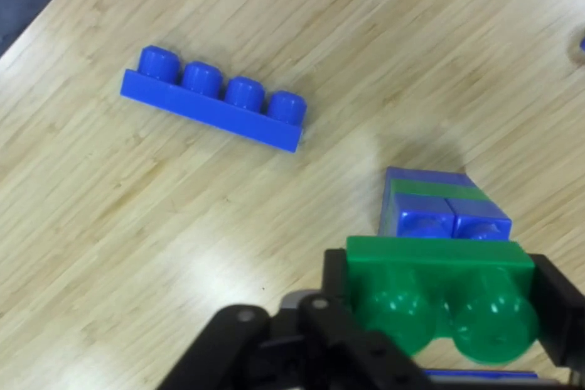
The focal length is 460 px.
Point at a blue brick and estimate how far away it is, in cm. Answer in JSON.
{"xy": [483, 221], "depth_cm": 26.0}
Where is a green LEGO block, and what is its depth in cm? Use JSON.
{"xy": [410, 186], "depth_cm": 31.5}
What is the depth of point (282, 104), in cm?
33.0
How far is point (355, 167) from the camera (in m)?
0.369
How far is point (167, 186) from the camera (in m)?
0.377
